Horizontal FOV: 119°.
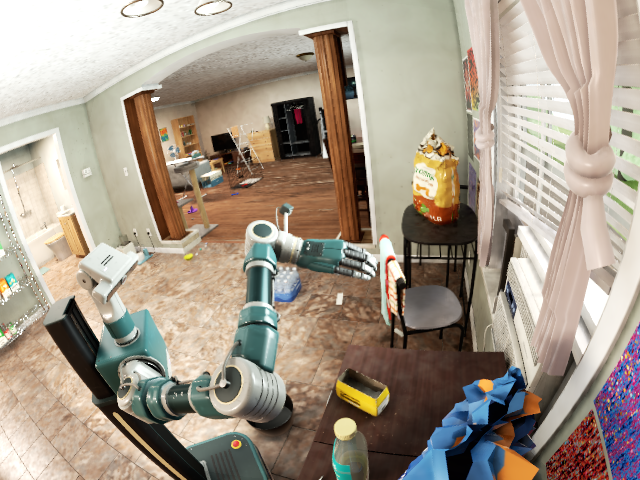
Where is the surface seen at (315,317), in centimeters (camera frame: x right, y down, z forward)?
(-3.4, 58.7, 227.5)

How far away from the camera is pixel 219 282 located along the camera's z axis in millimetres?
2941

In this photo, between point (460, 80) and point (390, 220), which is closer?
point (460, 80)

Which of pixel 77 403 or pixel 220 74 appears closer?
pixel 77 403

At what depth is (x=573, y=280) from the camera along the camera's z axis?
0.41 metres

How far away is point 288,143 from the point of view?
351.67 inches

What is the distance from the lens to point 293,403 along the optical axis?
1.58 m

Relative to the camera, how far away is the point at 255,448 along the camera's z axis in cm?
113.3

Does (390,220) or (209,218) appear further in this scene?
(209,218)

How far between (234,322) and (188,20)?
2531 millimetres

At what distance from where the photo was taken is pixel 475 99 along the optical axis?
161.4 cm

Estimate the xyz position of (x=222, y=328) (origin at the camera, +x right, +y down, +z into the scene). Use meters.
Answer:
(-0.773, 0.702, 2.282)

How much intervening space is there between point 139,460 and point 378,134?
2.83 meters

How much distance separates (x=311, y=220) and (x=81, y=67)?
331.9 centimetres

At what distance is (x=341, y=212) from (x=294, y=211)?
70.40 inches

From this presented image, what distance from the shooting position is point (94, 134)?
3350 millimetres

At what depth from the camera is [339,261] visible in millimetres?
624

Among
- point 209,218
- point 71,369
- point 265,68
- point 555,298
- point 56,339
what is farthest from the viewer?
point 265,68

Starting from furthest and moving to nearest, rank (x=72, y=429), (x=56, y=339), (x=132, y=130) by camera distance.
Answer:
1. (x=132, y=130)
2. (x=72, y=429)
3. (x=56, y=339)

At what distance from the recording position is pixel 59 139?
2.87 m

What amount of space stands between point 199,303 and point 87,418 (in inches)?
57.36

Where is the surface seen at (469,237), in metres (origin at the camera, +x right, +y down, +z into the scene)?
(0.792, -0.013, 1.496)

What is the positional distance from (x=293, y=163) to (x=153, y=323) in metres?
7.62
